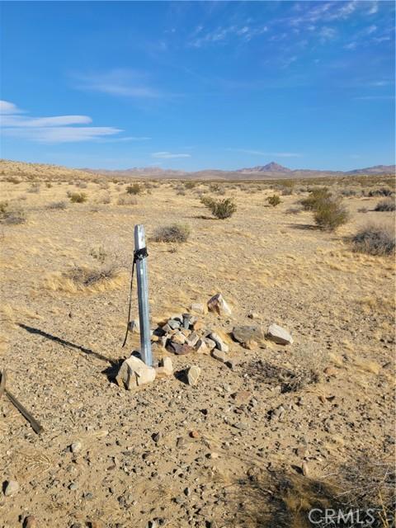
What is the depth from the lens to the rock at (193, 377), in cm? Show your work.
Opposite edges: (195, 365), (190, 386)
Physical size across the view ≈ 16.7 cm
Size in the image = √((195 - 190)² + (386 - 365)²) = 22 px
Focal length ≈ 400 px
Distance = focal length × physical size / size in the image = 400 × 16.7 / 22 = 303.6 cm
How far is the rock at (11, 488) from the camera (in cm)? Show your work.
Opposite edges: (11, 479), (11, 496)
Physical size across the view ≈ 8.6 cm
Size in the image = 496 - 479 = 17 px
Distance = focal length × physical size / size in the image = 400 × 8.6 / 17 = 202.4 cm
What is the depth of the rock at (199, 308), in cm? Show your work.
Opposite edges: (189, 307), (207, 309)
Physical size across the view ≈ 21.0 cm
Size in the image = √((207 - 189)² + (309 - 307)²) = 18 px
Distance = focal length × physical size / size in the image = 400 × 21.0 / 18 = 466.7 cm
